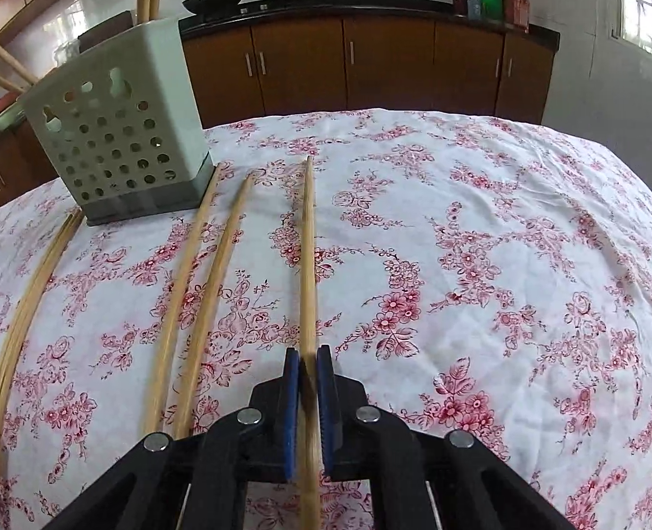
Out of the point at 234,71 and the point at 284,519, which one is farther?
the point at 234,71

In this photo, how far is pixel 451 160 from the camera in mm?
251

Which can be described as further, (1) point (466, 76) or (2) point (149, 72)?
(1) point (466, 76)

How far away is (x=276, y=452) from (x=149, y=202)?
0.699 feet

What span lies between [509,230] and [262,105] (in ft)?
4.322

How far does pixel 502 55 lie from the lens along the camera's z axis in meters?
1.035

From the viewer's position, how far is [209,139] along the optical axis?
29.7cm

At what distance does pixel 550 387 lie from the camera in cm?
10.9

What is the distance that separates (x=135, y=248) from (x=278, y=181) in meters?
0.120

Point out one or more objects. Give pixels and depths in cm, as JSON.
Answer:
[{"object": "single chopstick", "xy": [307, 276], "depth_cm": 16.0}]

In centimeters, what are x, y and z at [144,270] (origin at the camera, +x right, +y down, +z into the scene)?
(-11.8, 0.2, 17.2)

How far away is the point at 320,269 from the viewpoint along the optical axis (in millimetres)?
166

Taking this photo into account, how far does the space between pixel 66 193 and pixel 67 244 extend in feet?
0.444

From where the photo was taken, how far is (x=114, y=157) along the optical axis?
17.2 centimetres

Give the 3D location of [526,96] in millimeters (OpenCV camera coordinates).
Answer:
(1094, -922, 1184)

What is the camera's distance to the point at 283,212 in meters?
0.203

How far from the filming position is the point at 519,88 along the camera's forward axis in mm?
1154

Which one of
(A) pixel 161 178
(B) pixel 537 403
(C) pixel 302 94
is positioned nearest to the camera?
(B) pixel 537 403
